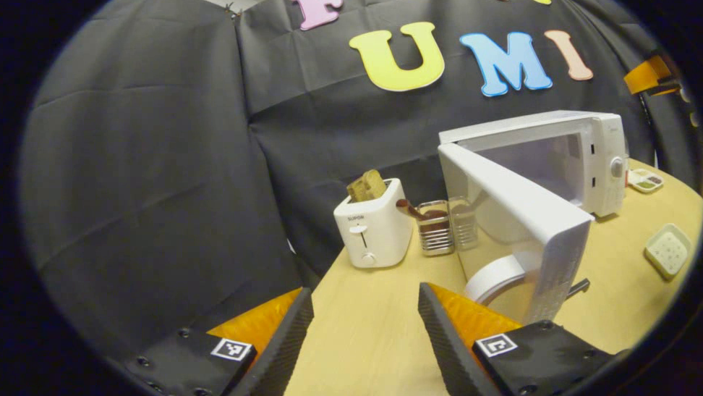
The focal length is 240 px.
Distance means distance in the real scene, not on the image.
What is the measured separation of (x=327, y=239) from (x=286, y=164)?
38.7cm

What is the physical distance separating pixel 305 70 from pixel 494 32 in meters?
0.83

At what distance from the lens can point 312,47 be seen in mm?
744

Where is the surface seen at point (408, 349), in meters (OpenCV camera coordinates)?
(0.082, 0.263, 0.273)

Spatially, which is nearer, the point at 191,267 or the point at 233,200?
the point at 191,267

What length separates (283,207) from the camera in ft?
3.05

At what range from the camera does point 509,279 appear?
111 mm

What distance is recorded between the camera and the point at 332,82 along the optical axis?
29.78 inches

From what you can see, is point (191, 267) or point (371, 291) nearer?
point (371, 291)

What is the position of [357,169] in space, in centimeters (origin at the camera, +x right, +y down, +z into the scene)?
(2.2, -11.8, 82.2)

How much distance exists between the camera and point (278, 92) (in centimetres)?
79.0

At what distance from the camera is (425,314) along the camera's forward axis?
12.0 centimetres

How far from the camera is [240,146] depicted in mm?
750

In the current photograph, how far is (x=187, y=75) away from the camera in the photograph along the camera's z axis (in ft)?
1.79

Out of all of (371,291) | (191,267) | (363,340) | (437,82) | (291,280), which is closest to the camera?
(363,340)

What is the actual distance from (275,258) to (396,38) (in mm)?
1075

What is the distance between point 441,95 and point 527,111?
0.38 m
